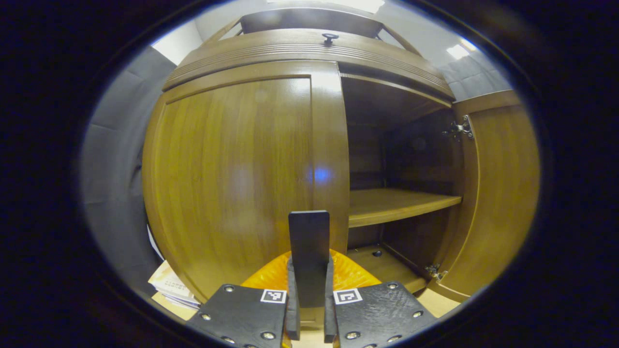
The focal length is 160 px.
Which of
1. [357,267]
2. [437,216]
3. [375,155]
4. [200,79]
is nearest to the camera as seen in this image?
[357,267]

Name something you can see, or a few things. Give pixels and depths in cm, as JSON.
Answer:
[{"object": "dark handle", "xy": [309, 256], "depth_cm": 12.0}]

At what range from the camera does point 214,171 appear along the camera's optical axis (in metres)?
0.161

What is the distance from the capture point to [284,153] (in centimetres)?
16.4

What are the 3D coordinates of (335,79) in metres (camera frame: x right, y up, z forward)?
(0.034, 0.139, 0.157)

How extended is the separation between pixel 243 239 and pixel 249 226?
0.89 inches

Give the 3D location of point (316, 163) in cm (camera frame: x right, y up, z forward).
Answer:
(0.8, 1.7, 16.1)

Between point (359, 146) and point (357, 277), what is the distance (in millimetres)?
521

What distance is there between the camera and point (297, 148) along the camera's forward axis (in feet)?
0.539

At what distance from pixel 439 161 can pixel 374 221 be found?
269mm

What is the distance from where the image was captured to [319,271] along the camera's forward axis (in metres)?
0.119

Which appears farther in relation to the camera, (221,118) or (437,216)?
(437,216)

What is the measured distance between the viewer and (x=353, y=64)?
0.569 feet

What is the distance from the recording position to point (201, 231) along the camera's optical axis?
162 millimetres

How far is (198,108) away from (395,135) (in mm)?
550

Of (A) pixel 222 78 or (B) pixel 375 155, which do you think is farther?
(B) pixel 375 155

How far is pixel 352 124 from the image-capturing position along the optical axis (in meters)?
0.512

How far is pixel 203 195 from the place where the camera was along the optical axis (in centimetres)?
16.1
